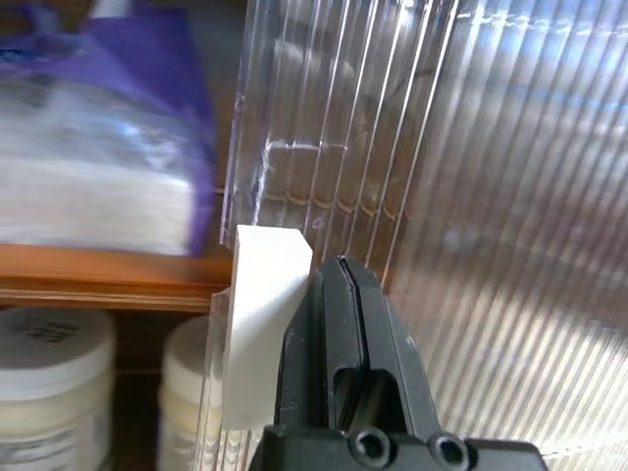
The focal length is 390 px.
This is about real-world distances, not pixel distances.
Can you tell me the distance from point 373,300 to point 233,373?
45 millimetres

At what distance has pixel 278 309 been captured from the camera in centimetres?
9.4

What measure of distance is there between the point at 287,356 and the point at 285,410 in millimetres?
11

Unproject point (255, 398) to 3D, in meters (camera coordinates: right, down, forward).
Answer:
(-0.015, 0.043, 0.102)

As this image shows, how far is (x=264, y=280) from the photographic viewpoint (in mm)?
93

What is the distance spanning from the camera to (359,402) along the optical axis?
0.070 metres

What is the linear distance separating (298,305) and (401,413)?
0.033 m

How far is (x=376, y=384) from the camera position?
0.067 m

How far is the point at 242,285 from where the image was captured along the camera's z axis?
95mm

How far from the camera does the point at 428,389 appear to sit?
71 mm

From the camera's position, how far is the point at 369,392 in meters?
0.068

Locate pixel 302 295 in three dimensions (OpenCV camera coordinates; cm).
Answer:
(-0.3, 1.4, 9.2)

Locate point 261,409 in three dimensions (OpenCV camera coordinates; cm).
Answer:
(-1.4, 4.5, 10.1)

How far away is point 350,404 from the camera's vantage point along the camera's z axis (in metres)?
0.071

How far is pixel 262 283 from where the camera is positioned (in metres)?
0.093
